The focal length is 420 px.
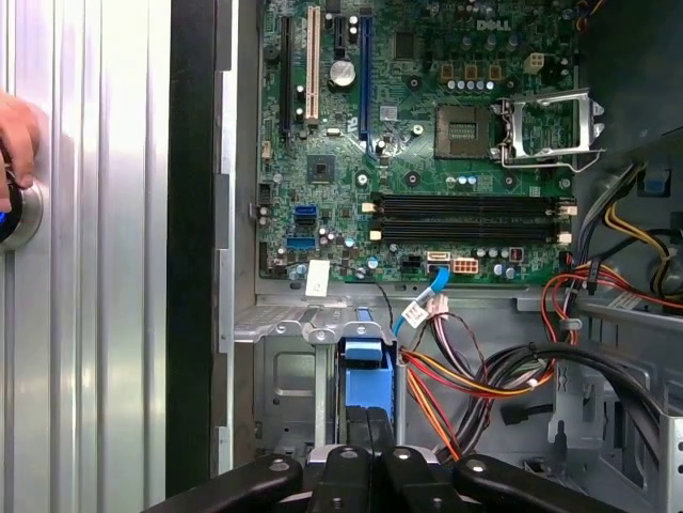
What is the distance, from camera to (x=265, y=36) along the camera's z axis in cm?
32.8

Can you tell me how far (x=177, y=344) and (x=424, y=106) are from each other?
0.837 feet

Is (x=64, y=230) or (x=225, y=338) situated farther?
(x=64, y=230)

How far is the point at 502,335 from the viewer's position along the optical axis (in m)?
0.340

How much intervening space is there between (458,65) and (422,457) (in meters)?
0.305

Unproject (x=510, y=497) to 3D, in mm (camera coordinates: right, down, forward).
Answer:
(40, 56, 99)

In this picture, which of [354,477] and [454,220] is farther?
[454,220]

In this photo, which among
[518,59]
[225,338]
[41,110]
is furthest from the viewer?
[41,110]

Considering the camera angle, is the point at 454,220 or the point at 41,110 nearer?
the point at 454,220

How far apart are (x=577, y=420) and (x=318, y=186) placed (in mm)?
249

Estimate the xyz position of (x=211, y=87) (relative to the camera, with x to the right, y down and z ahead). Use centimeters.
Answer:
(-5.4, -7.2, 17.4)

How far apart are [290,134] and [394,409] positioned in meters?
0.219

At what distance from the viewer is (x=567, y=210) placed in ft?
1.011

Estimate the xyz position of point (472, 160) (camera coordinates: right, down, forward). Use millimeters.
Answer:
(102, -79, 328)

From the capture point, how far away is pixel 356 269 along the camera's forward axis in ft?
1.078

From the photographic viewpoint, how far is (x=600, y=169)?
334mm

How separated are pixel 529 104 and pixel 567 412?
0.751ft

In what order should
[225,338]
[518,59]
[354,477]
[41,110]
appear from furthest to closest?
[41,110]
[518,59]
[225,338]
[354,477]

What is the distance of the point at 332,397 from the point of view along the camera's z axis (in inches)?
7.67

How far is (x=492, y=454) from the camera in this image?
34.5 cm

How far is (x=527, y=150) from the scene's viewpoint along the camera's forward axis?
0.326m

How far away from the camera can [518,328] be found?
0.340 metres

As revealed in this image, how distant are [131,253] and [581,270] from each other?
1.153 ft
